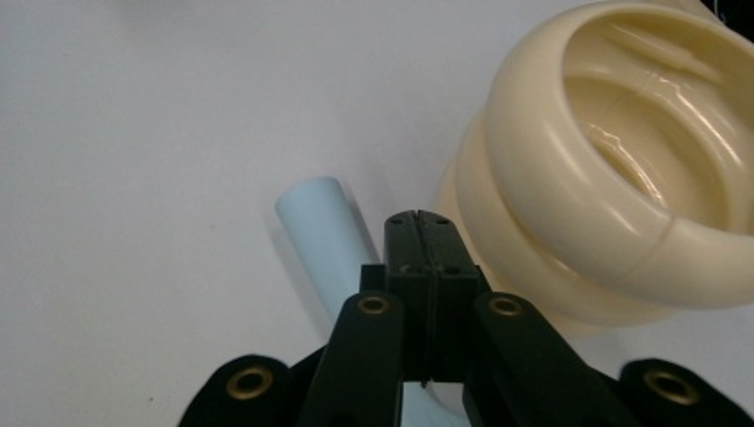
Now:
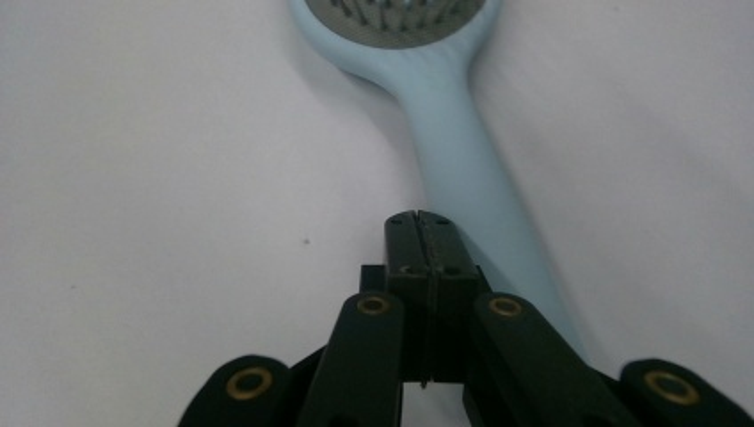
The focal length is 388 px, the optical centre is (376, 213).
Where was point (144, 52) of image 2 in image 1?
out of view
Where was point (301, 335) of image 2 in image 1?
out of view
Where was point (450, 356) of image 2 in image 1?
on the gripper
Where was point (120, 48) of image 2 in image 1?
out of view
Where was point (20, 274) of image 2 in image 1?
out of view
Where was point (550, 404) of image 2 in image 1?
on the gripper
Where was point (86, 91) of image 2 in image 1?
out of view
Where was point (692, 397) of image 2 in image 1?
on the gripper
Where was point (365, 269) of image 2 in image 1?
on the gripper
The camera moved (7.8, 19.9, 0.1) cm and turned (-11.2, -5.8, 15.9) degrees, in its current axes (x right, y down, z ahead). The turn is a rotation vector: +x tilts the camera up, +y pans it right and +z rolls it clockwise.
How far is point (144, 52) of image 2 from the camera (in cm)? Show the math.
Same point in image 1: out of view, so can't triangulate
Estimated depth ≈ 14.7 cm
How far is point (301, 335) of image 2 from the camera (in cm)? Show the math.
Same point in image 1: out of view, so can't triangulate
Estimated depth ≈ 11.9 cm
